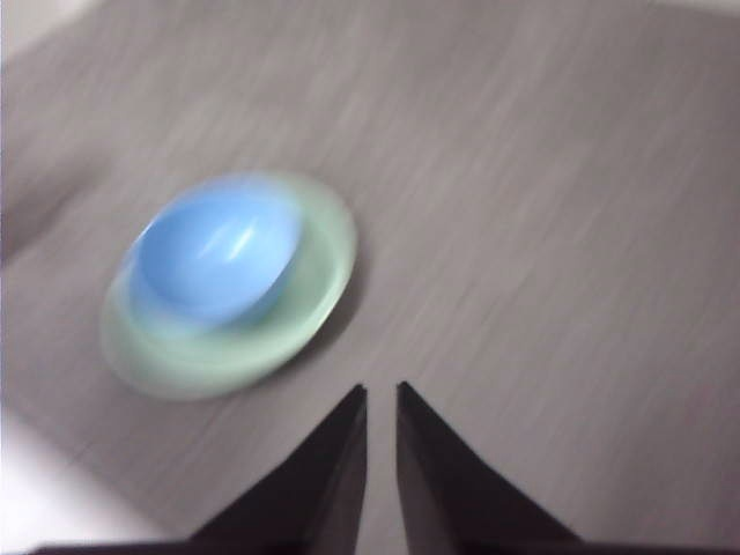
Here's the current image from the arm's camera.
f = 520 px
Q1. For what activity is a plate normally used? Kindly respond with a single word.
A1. Dining

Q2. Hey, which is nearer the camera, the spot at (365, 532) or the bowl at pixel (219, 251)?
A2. The spot at (365, 532)

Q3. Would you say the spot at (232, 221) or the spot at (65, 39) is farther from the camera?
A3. The spot at (65, 39)

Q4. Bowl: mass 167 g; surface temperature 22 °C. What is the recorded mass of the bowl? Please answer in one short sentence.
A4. The recorded mass of the bowl is 167 g.

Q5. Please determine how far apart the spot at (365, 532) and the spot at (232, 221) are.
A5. 281 mm

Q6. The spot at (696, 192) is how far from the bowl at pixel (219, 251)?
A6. 438 mm

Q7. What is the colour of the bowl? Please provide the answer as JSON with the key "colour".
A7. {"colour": "blue"}

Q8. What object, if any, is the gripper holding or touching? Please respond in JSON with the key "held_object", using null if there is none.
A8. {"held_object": null}

